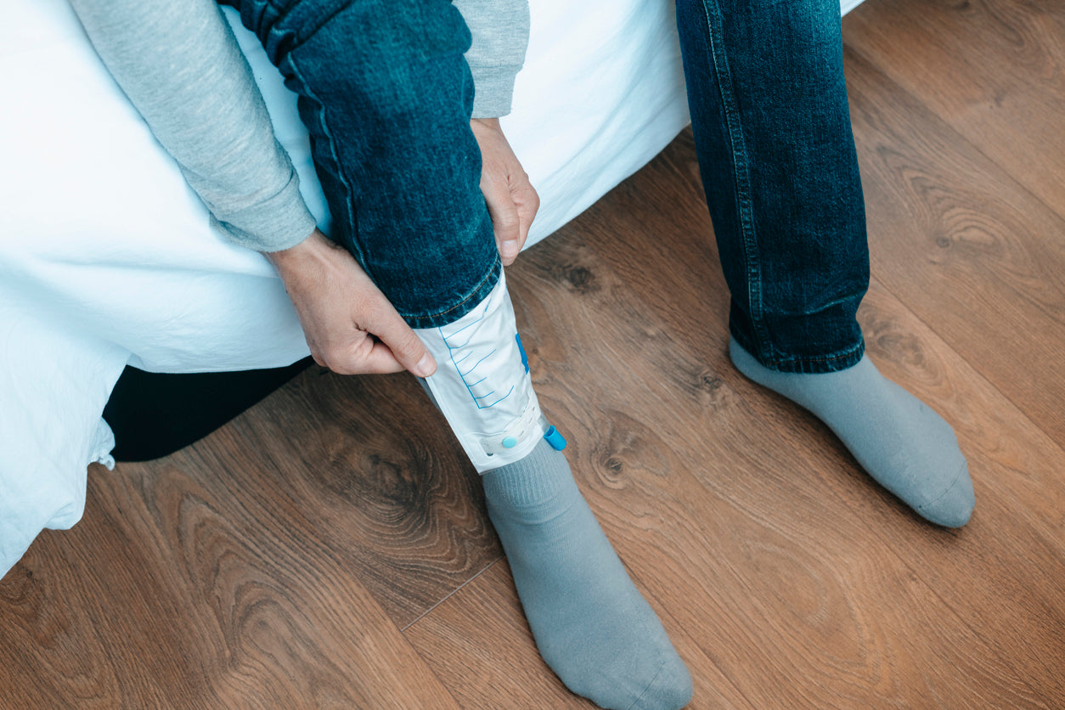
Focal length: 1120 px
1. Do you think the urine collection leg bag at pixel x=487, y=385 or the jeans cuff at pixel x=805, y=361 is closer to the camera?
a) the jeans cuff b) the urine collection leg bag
b)
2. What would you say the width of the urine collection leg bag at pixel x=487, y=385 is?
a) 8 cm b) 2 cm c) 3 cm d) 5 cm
a)
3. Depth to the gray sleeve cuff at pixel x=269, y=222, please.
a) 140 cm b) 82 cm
b)
